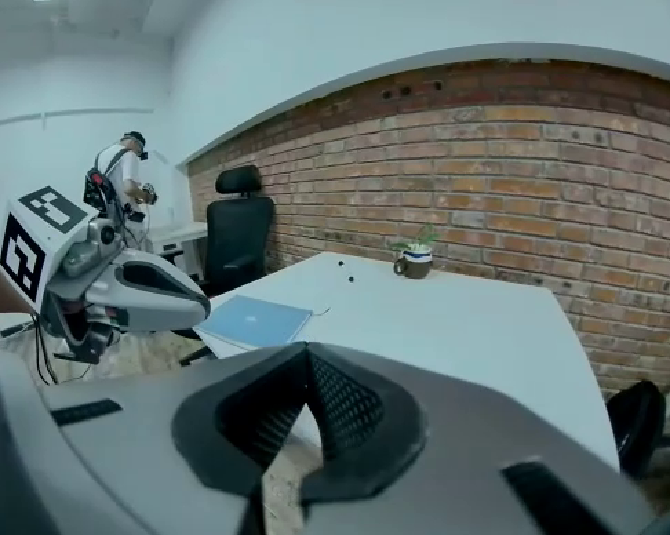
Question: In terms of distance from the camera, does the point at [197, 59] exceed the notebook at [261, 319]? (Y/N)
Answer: Y.

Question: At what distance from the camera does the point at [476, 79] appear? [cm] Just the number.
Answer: 46.4

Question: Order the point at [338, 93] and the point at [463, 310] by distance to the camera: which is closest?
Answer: point at [463, 310]

